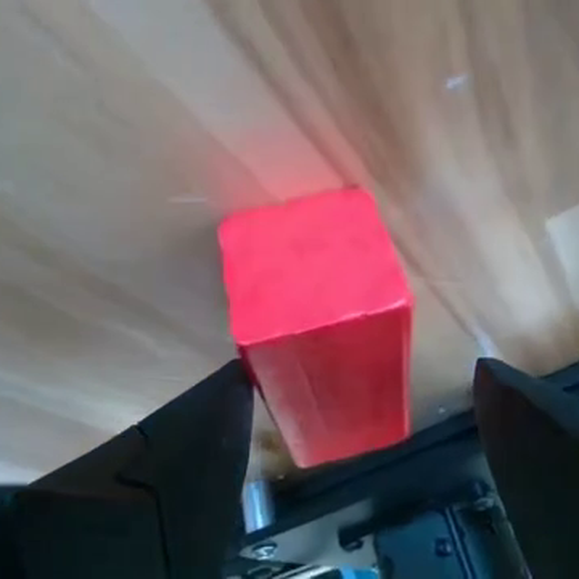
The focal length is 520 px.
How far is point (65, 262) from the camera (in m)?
0.103
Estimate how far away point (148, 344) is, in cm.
13.1
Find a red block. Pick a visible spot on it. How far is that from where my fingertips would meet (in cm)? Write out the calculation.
Where the fingertips would meet: pixel (370, 379), depth ≈ 10.9 cm
Red block: pixel (316, 282), depth ≈ 9.0 cm
Forward = object depth - fingertip depth = 9.0 - 10.9 = -1.9 cm
Right of the fingertips ≈ -1.1 cm
Down from the fingertips ≈ -2.0 cm
Straight-line distance = √(forward² + right² + down²) = √((-1.9)² + (-1.1)² + (-2.0)²) = 3.0 cm
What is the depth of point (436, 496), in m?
0.191
